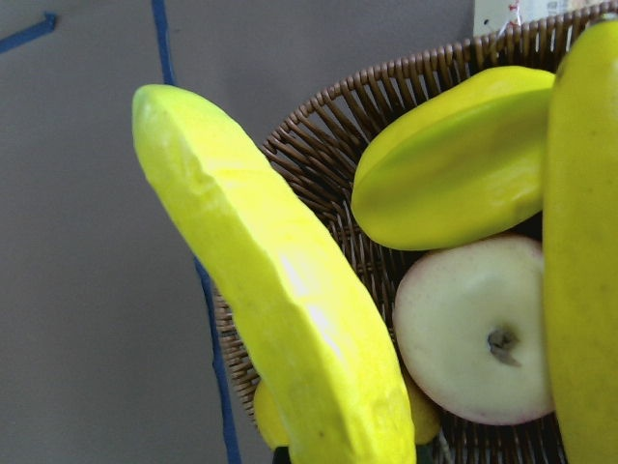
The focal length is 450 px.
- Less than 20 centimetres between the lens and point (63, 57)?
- no
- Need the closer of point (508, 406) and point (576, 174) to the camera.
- I'd say point (576, 174).
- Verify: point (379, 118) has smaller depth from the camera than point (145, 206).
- yes
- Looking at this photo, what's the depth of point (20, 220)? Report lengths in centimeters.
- Around 35.0 centimetres.
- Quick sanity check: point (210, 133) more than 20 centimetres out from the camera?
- no
